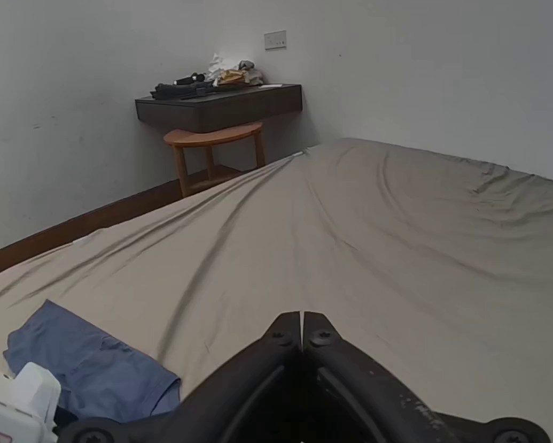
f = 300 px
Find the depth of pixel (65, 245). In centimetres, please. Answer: 73.1 centimetres
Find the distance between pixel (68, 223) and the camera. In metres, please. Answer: 1.714 metres
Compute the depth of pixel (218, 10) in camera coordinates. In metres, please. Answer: 1.692 metres
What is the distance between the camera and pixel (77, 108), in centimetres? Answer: 153.1 centimetres
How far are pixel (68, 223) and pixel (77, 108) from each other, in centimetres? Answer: 73.0 centimetres
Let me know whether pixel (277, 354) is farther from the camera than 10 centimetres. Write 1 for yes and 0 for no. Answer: 0
